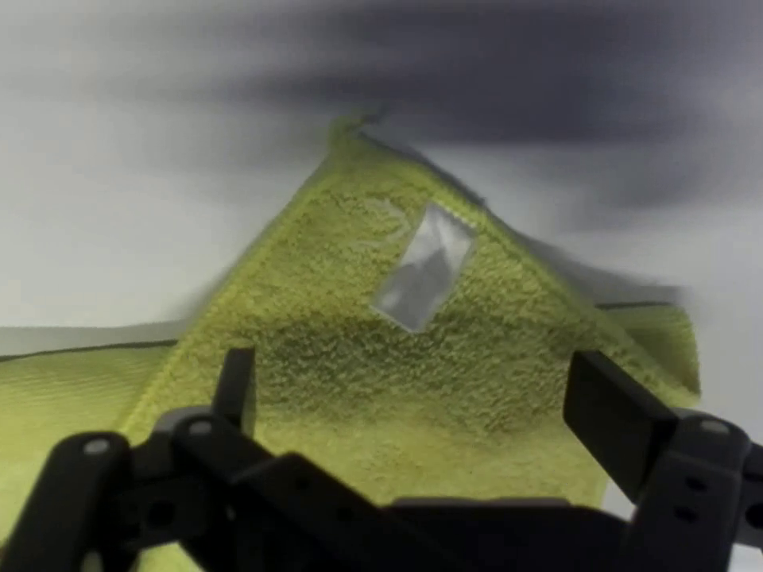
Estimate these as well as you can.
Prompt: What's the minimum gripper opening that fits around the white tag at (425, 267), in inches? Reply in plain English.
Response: In reality, the white tag at (425, 267) is 0.8 inches wide.

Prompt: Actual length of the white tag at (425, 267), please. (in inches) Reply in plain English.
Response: The estimated length of the white tag at (425, 267) is 1.5 inches.

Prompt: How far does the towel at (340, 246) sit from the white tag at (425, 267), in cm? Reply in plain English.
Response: In the real scene, the white tag at (425, 267) and the towel at (340, 246) are separated by 2.7 centimeters, point to point.

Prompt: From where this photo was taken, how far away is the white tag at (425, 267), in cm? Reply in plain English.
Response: The distance between the lens and the white tag at (425, 267) is 18.3 centimeters.

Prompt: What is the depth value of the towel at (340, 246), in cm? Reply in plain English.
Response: In camera coordinates, the towel at (340, 246) has a depth of 18.2 centimeters.

